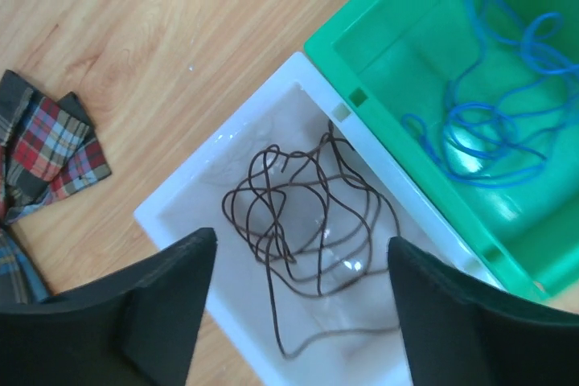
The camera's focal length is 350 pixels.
Operator: Is it left or right that the green bin at (544, 228) needs to move in order to be horizontally centred in the image?
Robot: left
Operator: Is the plaid cloth at (30, 158) too far for the gripper's fingertips, given they can travel 0.16 meters at most?
Robot: yes
Operator: Seen from the wrist camera, is moving the plaid cloth at (30, 158) toward the white plastic bin at (285, 112) a move to the right or to the left?
Robot: right
